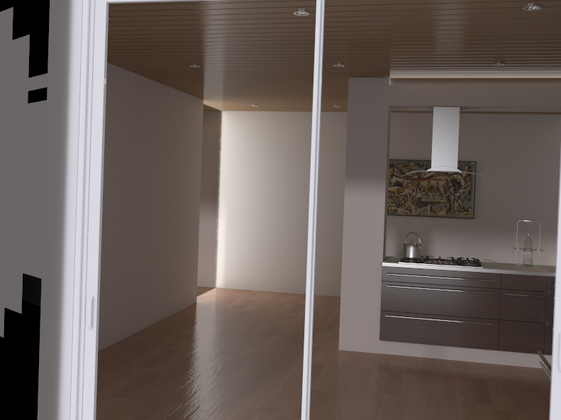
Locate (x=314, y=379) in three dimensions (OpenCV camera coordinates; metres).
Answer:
(0.29, 1.42, 5.31)

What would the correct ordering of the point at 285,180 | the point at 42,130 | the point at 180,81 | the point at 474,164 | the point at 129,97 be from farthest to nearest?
the point at 285,180 > the point at 474,164 > the point at 180,81 > the point at 129,97 > the point at 42,130

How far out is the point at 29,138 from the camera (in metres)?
3.09

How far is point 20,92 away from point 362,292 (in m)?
3.99

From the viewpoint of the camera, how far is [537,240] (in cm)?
857

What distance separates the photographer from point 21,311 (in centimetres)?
313

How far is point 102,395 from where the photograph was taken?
477 centimetres

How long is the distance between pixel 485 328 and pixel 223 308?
3465mm

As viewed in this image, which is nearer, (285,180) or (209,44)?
(209,44)

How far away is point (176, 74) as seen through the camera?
6373 millimetres

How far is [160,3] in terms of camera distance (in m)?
3.80

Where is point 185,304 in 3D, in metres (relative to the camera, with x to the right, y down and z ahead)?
(-1.21, 1.20, 8.06)

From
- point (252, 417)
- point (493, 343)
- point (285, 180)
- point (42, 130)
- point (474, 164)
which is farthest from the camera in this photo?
point (285, 180)

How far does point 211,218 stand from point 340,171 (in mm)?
2105

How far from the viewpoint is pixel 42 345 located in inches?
123

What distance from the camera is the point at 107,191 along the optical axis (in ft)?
19.6

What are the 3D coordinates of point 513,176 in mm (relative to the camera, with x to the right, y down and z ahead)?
(3209, -469, 8613)

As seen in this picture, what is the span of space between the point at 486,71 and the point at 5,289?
432cm

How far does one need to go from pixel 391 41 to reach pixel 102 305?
141 inches

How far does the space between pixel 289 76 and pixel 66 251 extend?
3663 millimetres

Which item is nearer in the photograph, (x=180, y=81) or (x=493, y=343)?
(x=493, y=343)

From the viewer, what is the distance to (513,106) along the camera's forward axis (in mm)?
5819
